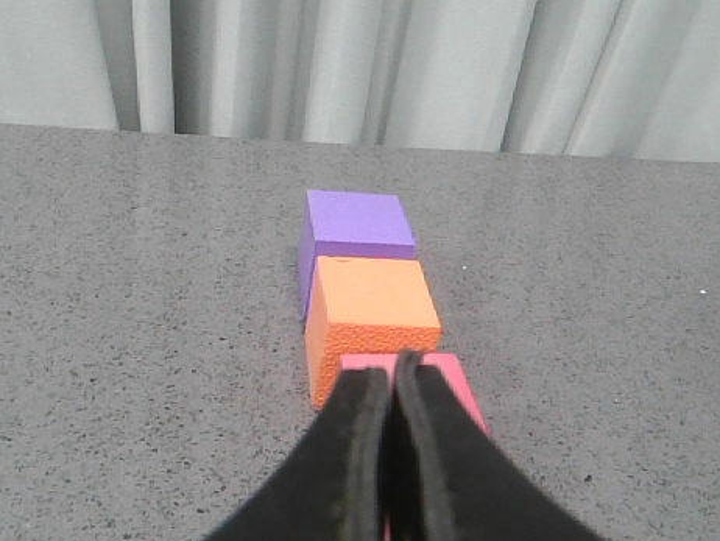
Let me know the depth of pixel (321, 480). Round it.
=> approx. 0.08 m
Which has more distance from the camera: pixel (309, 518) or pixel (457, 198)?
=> pixel (457, 198)
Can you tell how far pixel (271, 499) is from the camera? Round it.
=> approx. 0.08 m
